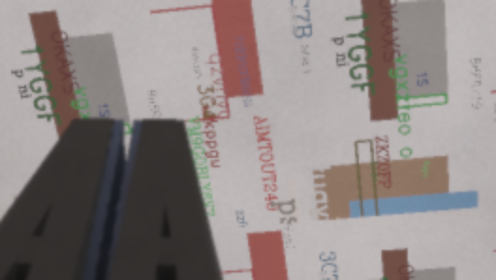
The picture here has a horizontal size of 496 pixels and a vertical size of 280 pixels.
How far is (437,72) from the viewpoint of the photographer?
0.617 feet

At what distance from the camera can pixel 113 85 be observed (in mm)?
191

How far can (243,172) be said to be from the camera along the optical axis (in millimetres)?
200

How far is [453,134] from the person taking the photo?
195 millimetres

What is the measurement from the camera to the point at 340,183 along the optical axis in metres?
0.201
